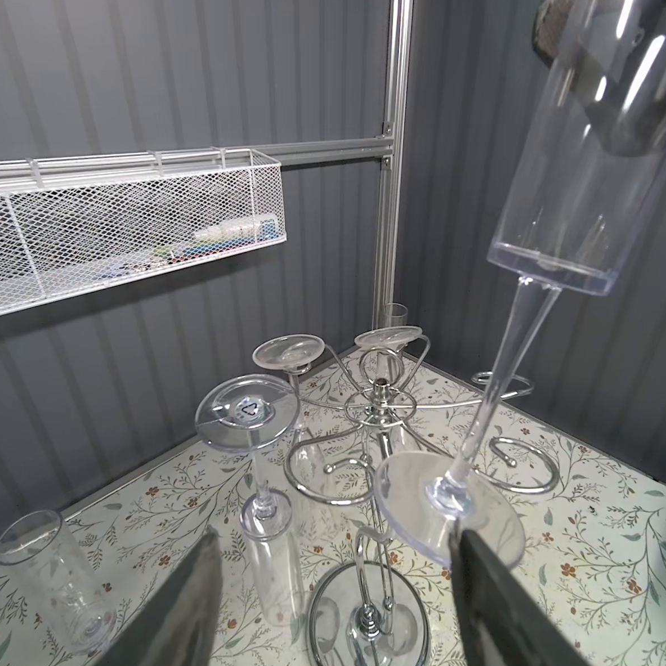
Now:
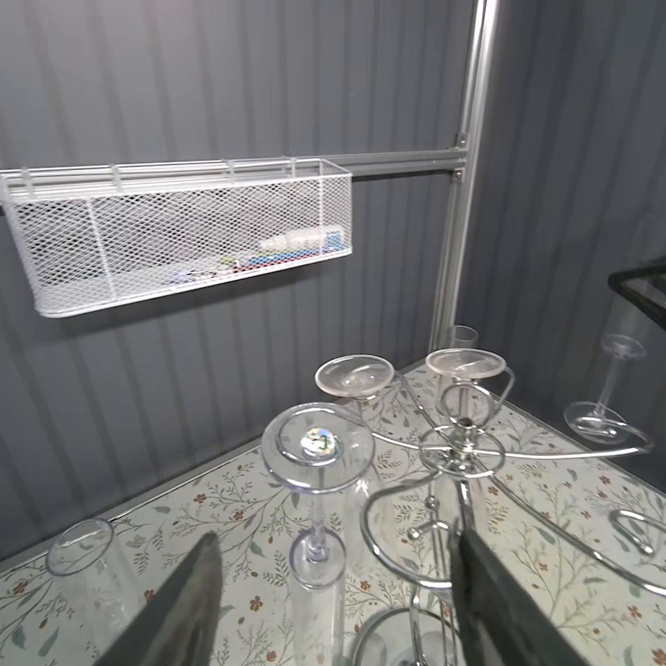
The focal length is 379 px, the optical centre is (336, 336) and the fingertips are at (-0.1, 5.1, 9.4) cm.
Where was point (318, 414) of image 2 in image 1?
[251, 385]
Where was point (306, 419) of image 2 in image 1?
[239, 390]
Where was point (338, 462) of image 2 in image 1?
[269, 424]
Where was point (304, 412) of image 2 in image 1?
[237, 385]
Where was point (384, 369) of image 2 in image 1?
[316, 344]
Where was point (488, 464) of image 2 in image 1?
[402, 415]
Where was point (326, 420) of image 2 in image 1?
[258, 390]
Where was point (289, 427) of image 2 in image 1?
[223, 399]
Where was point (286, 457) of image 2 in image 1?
[221, 424]
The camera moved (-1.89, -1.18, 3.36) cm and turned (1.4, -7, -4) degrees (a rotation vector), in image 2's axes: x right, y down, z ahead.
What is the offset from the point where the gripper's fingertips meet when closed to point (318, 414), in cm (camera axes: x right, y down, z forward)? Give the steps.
Same point in image 1: (251, 385)
Lens distortion: small
Without the rotation = (251, 385) rotated by (-1.4, 7, 4) degrees = (295, 389)
Shift in y = 389 - 414 = -25 px
Pixels from centre = 389 - 336 = 53 px
Depth = (focal length × move down - pixels from centre × move ahead) / shift = (379 × (-1.18) - 53 × 3.36) / (-25) = (-447.22 - 178.08) / (-25) = -625.3 / (-25) = 25.0 cm
Right of the camera ≈ -1.2 cm
Down from the camera ≈ 4.8 cm
From the fingertips = (right, down, depth) - fingertips = (-1.2, 4.8, 25.0) - (-0.1, 5.1, 9.4) = (-1.1, -0.3, 15.6) cm
Is that point where the fingertips would close? no
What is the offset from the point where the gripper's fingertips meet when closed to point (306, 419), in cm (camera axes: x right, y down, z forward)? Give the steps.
Same point in image 1: (239, 390)
Lens distortion: small, but non-square pixels can throw off triangulation
Estimated depth ≈ 25.6 cm
Right of the camera ≈ -2.0 cm
Down from the camera ≈ 5.3 cm
From the fingertips = (right, down, depth) - fingertips = (-2.0, 5.3, 25.6) - (-0.1, 5.1, 9.4) = (-1.9, 0.2, 16.2) cm
Is that point where the fingertips would close? no
